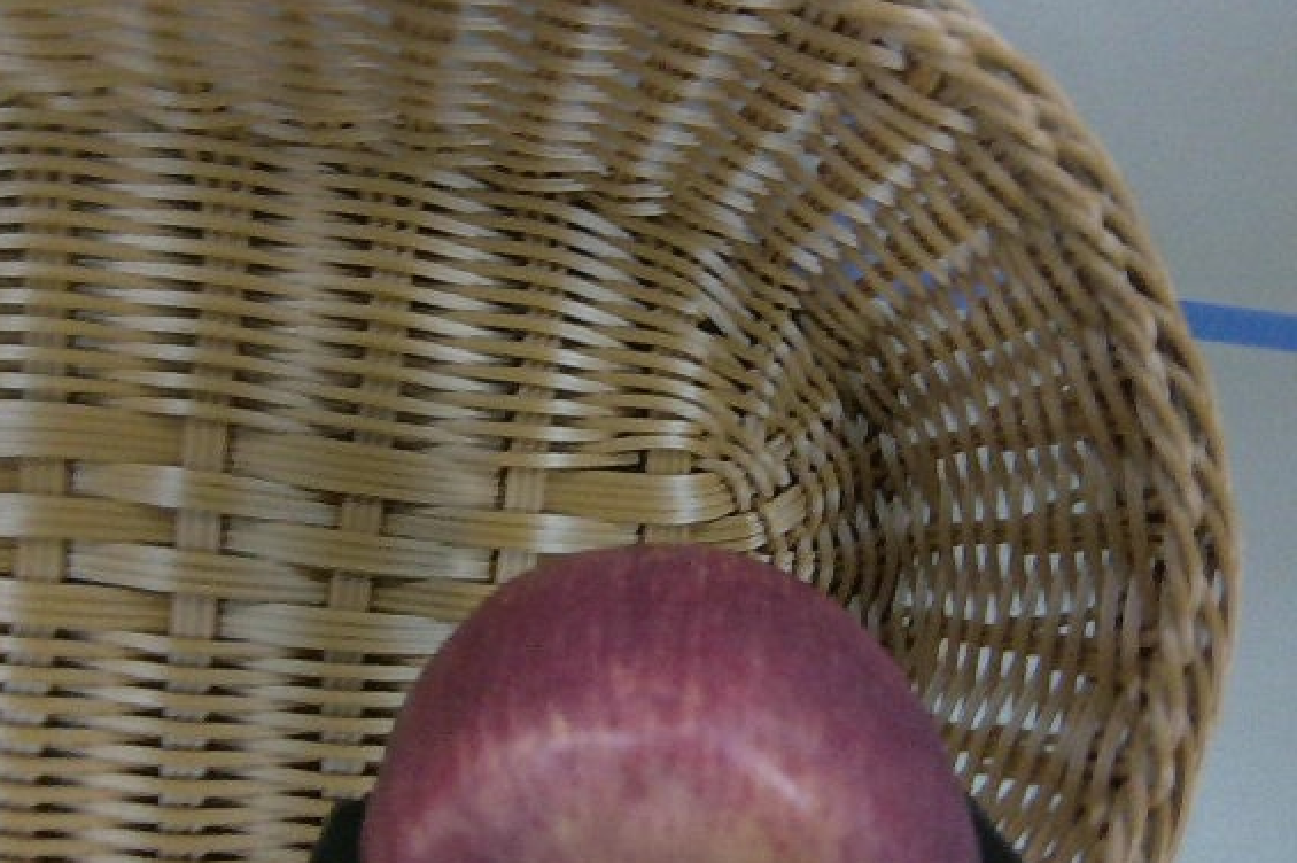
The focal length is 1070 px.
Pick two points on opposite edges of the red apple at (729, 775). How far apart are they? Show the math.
Physical size ≈ 6.7 cm
Edges: (379, 775), (953, 775)
Apparent size = 953 − 379 = 574 px
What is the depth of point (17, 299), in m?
0.22
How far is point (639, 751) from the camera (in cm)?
11.0
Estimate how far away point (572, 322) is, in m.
0.24
